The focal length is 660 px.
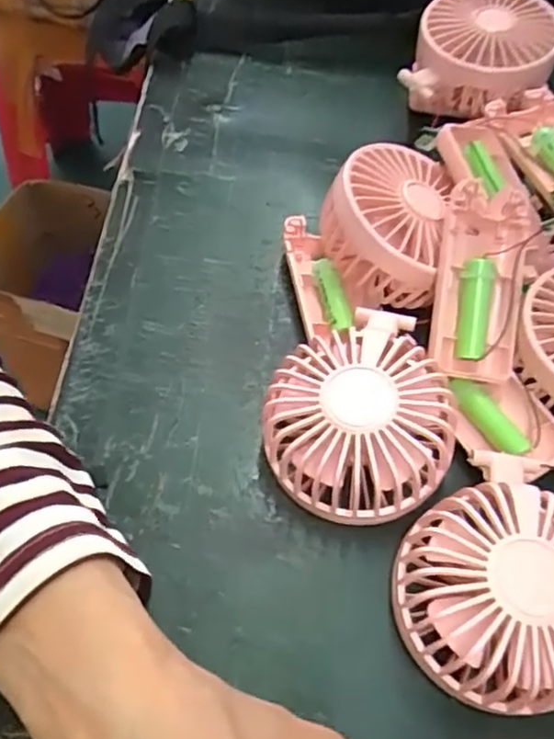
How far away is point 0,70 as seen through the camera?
935 mm

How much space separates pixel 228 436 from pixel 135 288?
107 mm

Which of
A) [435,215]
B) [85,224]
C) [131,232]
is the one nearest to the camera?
[435,215]

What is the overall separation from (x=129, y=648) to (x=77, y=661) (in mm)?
17

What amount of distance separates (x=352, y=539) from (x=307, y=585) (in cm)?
3.2

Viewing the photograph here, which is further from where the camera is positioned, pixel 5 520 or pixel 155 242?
pixel 155 242

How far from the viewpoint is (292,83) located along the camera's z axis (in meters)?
0.471

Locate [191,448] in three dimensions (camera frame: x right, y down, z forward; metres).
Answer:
(-0.042, 0.039, 0.323)

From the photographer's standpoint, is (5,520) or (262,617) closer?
(5,520)

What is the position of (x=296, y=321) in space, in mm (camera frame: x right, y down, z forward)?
(11, -27, 369)

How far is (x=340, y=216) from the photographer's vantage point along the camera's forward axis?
333 millimetres

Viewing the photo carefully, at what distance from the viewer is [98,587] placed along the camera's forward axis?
212mm

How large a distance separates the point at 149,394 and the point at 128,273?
0.081 m

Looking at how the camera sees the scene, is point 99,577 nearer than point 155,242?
Yes

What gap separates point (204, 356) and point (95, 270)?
8.5cm

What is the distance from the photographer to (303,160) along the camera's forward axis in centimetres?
43.1

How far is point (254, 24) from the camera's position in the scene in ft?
1.594

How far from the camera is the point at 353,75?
0.485 m

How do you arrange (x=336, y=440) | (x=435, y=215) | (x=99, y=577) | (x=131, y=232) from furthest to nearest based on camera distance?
(x=131, y=232) → (x=435, y=215) → (x=336, y=440) → (x=99, y=577)

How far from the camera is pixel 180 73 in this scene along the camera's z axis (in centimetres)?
45.9

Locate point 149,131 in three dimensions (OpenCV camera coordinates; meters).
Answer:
(-0.084, -0.155, 0.432)

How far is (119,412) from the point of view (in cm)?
32.9

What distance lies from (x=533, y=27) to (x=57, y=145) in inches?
44.73
